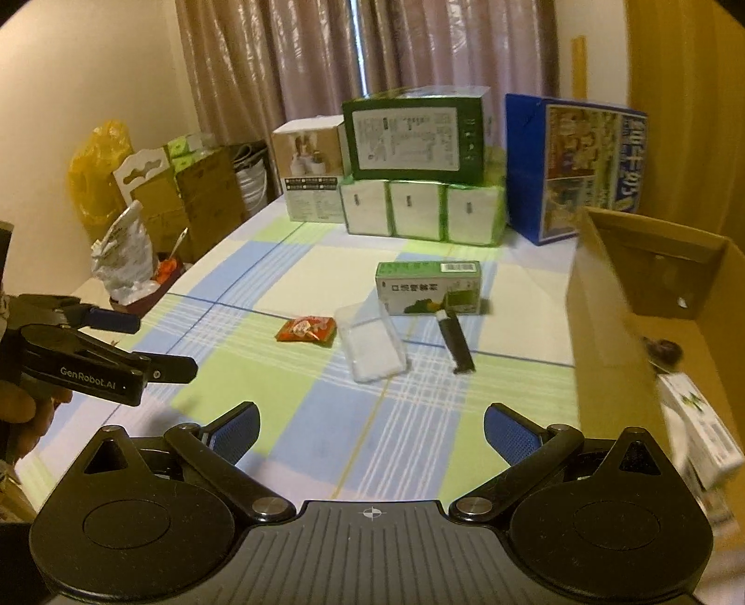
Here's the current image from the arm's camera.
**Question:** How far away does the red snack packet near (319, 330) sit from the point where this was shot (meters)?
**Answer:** That's 0.397 meters.

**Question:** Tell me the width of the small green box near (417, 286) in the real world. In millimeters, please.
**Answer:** I'd put it at 60 millimeters.

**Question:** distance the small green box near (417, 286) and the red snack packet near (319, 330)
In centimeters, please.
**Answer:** Best guess: 12.1 centimeters.

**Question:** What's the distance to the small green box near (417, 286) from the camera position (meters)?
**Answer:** The small green box near (417, 286) sits about 0.382 meters away.

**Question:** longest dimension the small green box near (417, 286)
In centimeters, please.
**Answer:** It comes to about 11.6 centimeters.

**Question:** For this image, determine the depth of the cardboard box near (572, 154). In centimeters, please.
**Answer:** The camera is 40.8 centimeters from the cardboard box near (572, 154).

